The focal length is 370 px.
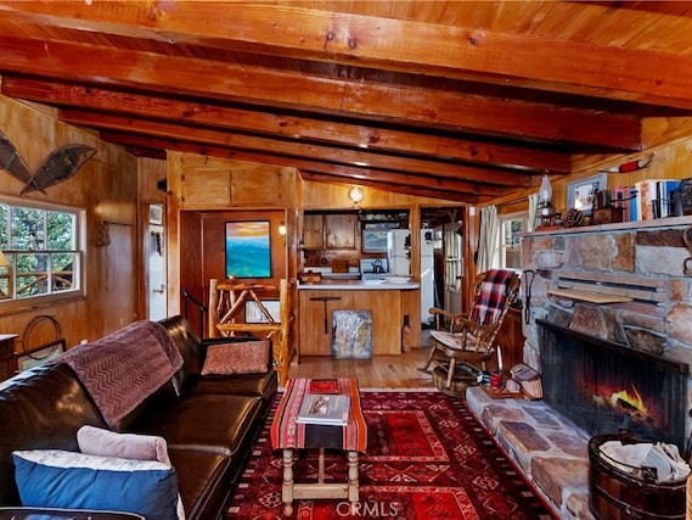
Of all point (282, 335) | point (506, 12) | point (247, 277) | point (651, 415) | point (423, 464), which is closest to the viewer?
point (506, 12)

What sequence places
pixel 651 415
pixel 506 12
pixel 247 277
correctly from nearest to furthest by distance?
pixel 506 12
pixel 651 415
pixel 247 277

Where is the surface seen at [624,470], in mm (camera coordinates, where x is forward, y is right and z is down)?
(1556, 1135, 859)

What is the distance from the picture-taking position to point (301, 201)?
17.6ft

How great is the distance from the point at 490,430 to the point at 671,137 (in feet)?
7.18

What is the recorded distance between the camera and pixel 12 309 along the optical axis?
3446 mm

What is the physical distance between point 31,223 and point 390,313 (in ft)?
14.1

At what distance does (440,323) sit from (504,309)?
3080 millimetres

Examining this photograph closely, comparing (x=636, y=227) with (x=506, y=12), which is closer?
(x=506, y=12)

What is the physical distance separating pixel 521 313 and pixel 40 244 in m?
5.15

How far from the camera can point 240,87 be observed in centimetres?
247

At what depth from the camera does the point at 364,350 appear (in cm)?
485

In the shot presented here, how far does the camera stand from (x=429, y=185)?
4.49 m

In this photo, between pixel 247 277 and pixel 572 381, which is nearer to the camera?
pixel 572 381

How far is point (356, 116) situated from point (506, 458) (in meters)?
2.51

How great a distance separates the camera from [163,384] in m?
2.29

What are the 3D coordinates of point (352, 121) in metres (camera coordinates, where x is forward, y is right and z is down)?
(3.10, 0.05, -1.17)

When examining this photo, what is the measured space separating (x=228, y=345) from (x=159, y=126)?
8.13 feet

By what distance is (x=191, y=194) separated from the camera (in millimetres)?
4511

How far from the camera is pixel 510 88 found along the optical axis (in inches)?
90.1

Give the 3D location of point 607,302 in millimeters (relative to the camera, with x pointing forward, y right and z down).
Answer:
(2300, 1577, 257)

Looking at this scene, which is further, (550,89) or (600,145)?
(600,145)

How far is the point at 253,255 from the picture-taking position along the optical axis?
5.04 meters
